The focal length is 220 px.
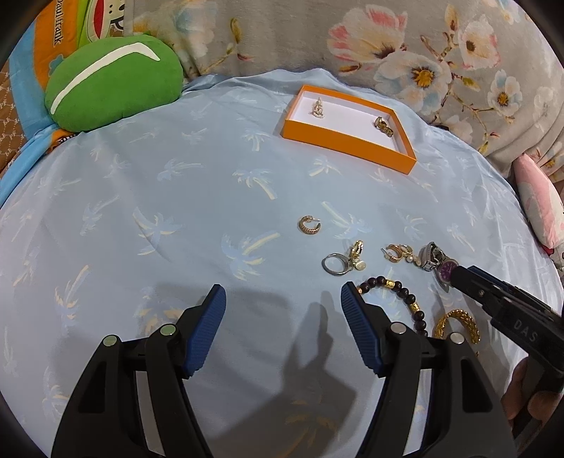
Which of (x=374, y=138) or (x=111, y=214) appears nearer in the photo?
(x=111, y=214)

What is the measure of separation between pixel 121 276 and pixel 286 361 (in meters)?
0.125

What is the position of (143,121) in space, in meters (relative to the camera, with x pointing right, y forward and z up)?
(-0.243, 0.291, 0.188)

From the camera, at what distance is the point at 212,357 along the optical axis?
10.2 cm

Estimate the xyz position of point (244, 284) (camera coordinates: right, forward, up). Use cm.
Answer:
(-2.4, 13.7, -3.6)

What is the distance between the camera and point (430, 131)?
39.1 cm

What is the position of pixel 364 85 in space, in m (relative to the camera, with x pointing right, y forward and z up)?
(0.213, 0.442, 0.370)

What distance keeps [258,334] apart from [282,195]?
0.131 meters

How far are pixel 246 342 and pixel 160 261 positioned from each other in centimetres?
8.2

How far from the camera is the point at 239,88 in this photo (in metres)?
0.403

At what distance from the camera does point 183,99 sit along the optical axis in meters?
0.346

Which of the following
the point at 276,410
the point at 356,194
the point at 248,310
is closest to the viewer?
the point at 276,410

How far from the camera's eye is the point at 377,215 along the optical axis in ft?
0.682

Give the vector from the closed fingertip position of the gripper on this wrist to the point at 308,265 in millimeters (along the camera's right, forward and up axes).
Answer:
(20, 25, 8)

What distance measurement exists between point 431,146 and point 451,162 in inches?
2.39

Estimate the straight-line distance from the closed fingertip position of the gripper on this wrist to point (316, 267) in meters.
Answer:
0.036

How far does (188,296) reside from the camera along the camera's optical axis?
12.4cm

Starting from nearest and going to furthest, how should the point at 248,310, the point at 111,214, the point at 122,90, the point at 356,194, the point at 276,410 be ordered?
1. the point at 276,410
2. the point at 248,310
3. the point at 111,214
4. the point at 356,194
5. the point at 122,90

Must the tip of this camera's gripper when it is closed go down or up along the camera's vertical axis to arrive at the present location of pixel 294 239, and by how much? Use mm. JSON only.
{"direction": "up", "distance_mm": 27}

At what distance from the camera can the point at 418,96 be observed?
41.8cm

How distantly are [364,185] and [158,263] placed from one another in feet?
0.753

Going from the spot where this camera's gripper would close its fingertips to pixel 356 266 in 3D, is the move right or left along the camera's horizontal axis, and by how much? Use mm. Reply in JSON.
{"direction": "right", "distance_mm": 58}

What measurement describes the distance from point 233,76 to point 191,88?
0.116 meters

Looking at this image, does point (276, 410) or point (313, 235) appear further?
point (313, 235)

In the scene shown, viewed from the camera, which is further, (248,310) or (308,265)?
(308,265)

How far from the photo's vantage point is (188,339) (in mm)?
70

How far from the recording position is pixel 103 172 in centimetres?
19.1
